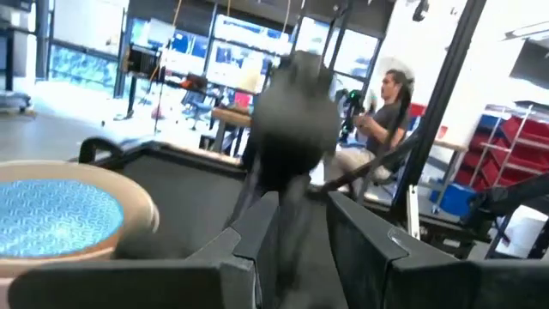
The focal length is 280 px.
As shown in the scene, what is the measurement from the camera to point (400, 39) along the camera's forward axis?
374.7 centimetres

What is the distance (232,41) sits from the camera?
13.500ft

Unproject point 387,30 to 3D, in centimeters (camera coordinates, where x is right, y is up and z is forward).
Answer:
(154.6, 178.3, 386.9)

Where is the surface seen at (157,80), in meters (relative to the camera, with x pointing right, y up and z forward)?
(-1.656, 1.071, 3.828)

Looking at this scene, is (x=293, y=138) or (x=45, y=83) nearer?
(x=293, y=138)

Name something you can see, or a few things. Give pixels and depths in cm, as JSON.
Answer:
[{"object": "seated person", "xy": [386, 112], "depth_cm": 214.9}]

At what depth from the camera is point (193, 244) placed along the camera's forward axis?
1.469ft

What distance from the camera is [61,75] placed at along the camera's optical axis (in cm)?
403.4

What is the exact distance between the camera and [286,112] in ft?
0.675

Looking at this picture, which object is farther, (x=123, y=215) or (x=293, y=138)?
(x=123, y=215)

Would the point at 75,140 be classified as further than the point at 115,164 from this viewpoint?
Yes

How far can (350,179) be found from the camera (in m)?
0.774

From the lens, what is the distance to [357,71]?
406.3cm

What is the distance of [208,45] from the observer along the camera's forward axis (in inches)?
160.92

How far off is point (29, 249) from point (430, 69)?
4276mm

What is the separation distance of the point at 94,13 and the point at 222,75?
200.3 centimetres

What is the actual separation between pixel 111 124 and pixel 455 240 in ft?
13.466

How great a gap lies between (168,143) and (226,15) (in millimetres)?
3810
